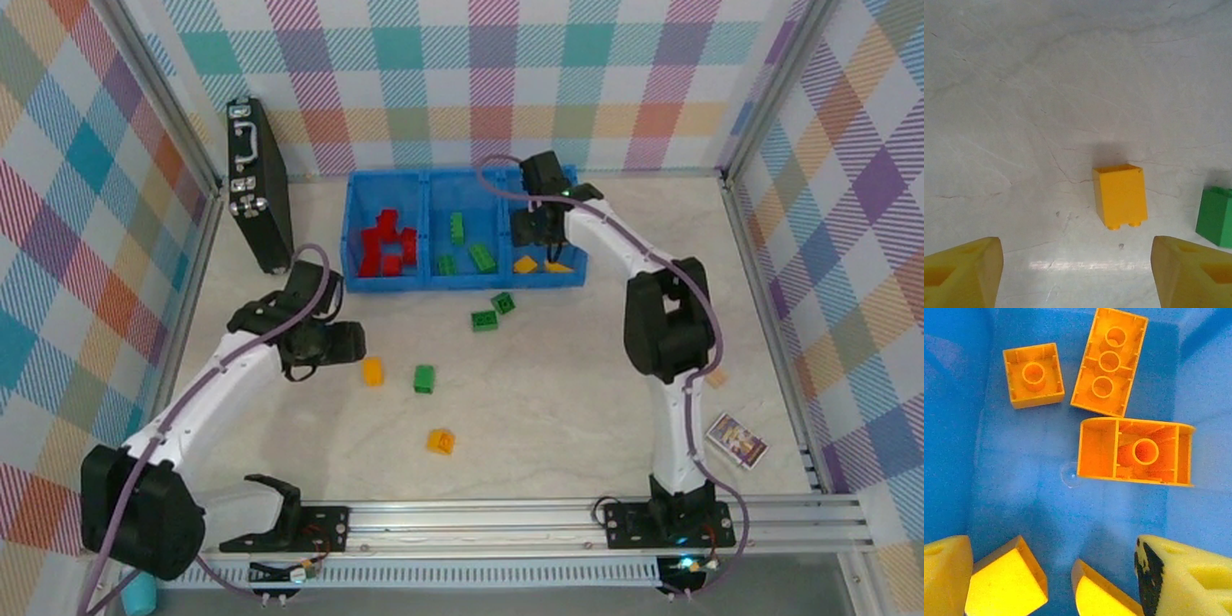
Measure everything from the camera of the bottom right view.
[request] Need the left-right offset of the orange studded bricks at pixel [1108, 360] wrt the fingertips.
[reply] Right: 3.4 cm
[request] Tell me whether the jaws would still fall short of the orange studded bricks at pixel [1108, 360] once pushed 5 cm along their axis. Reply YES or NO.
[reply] YES
